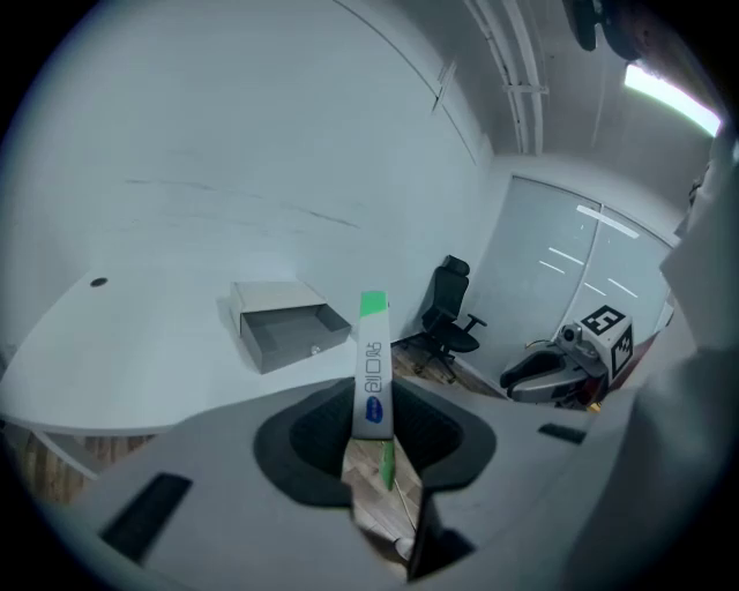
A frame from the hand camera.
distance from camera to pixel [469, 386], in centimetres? The camera is 153.8 cm from pixel [469, 386].
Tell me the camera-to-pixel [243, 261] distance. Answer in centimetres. Maybe 57.2 cm.
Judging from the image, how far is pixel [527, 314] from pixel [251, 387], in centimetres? It comes to 210.5 cm.
